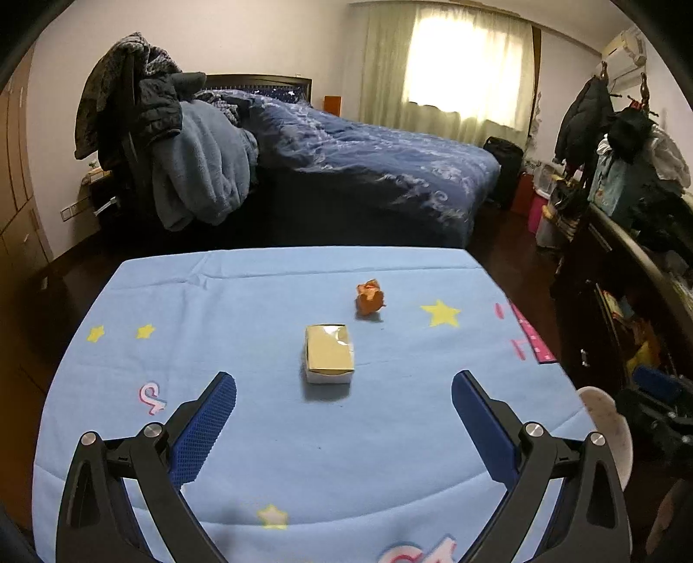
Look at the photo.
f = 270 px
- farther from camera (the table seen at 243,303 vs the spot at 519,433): The table seen at 243,303
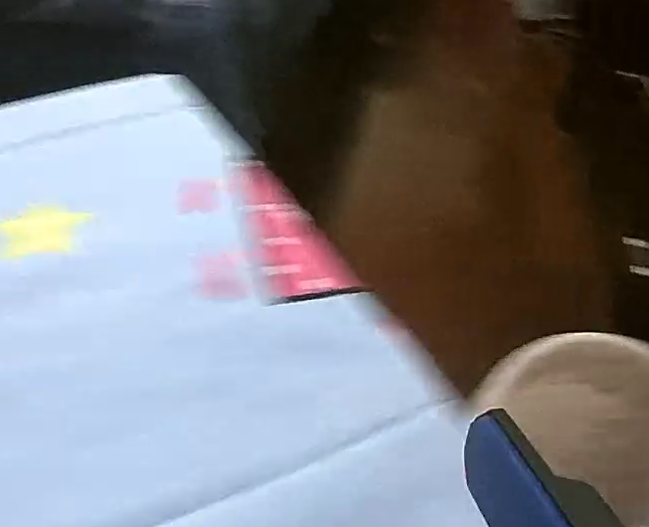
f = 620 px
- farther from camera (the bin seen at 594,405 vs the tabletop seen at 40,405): The bin
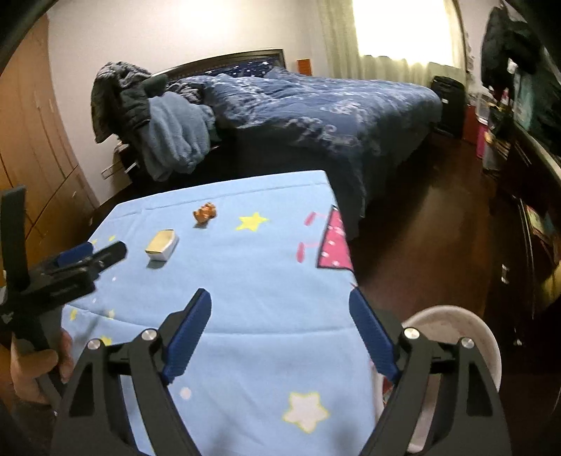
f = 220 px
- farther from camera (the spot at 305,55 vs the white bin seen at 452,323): The spot at 305,55
